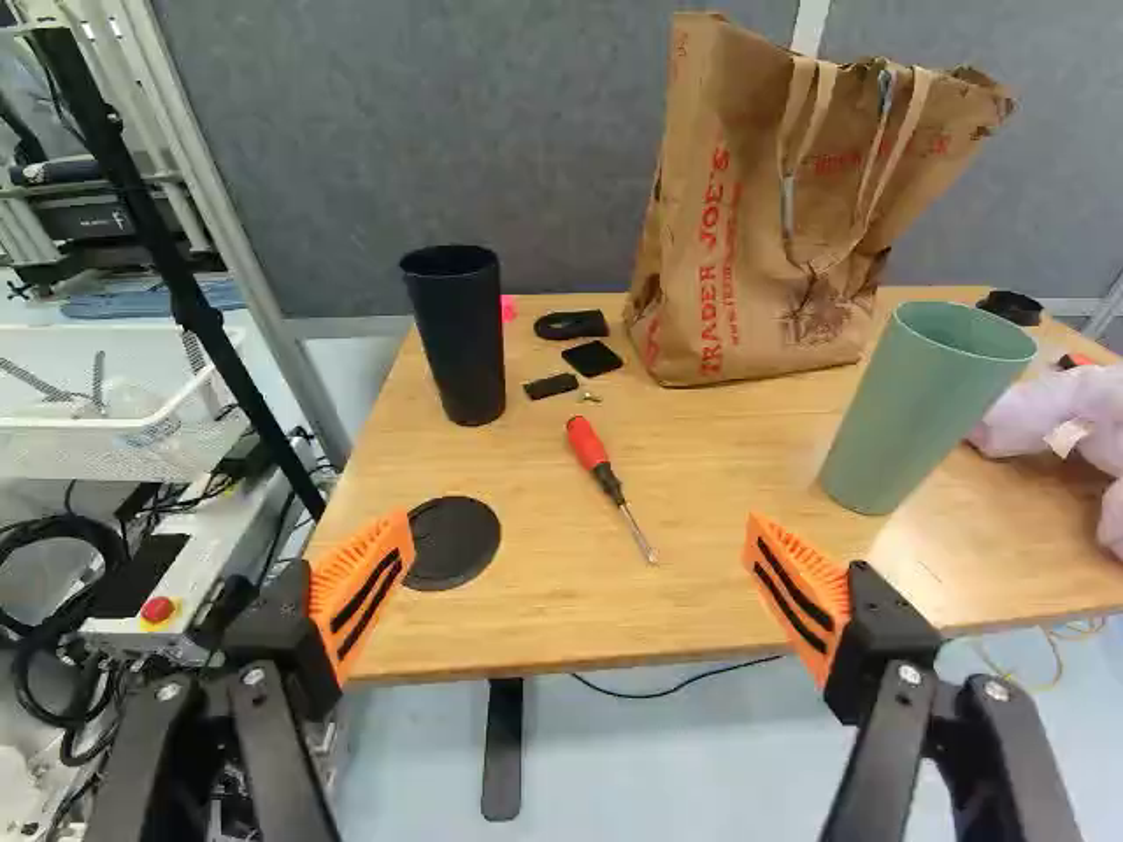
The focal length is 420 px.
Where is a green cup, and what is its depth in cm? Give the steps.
Location: (920, 413)
Edges: (867, 363), (957, 441)
Size in the image = sqrt((957 - 867)^2 + (441 - 363)^2) = 119 px
Actual size ≈ 8.4 cm
Distance = focal length * actual size / size in the image = 420 * 8.4 / 119 = 29.6 cm
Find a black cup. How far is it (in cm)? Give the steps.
Location: (460, 342)
Edges: (447, 244), (466, 426)
Size in the image = sqrt((466 - 447)^2 + (426 - 244)^2) = 183 px
Actual size ≈ 18.4 cm
Distance = focal length * actual size / size in the image = 420 * 18.4 / 183 = 42.2 cm
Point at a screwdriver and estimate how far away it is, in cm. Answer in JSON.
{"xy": [595, 455], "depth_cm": 40.3}
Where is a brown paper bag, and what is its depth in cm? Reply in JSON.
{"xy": [720, 211], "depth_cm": 44.0}
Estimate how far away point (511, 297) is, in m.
0.728
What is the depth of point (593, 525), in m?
0.365
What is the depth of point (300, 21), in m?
0.516
